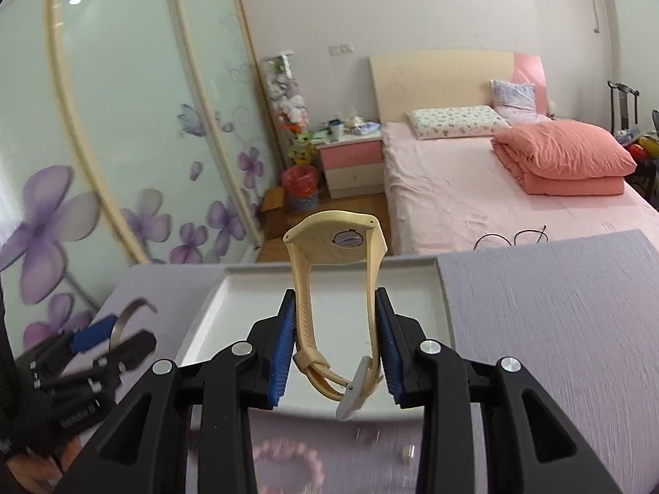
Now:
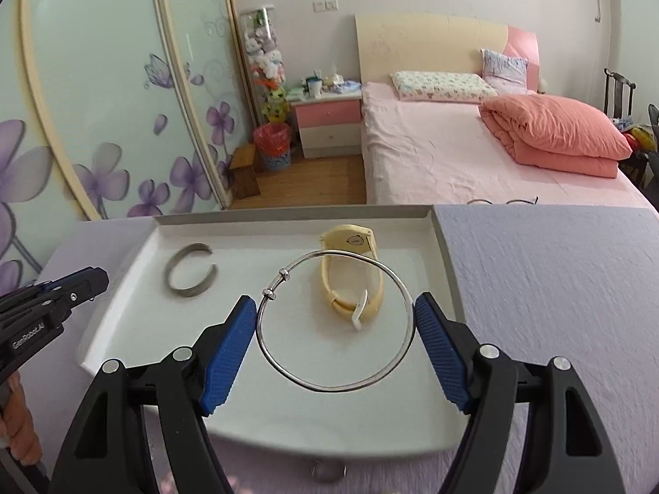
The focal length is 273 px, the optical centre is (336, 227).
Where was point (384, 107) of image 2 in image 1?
[403, 147]
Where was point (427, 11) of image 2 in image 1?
[437, 47]
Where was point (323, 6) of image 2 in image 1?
[339, 49]
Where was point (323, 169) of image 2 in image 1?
[350, 208]
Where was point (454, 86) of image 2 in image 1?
[467, 120]
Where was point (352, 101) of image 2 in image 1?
[373, 142]
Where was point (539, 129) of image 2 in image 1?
[545, 160]
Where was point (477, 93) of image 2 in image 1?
[489, 126]
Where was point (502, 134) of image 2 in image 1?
[513, 165]
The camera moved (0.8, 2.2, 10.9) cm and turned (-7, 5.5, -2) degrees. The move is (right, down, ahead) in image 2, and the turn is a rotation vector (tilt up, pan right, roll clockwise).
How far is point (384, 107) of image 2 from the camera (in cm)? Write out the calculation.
In image 1: (403, 147)
Lens distortion: too large to triangulate
Depth by eye ≈ 142.3 cm
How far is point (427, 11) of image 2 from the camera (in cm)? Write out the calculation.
In image 1: (437, 47)
Lens distortion: too large to triangulate
Depth by eye ≈ 142.9 cm
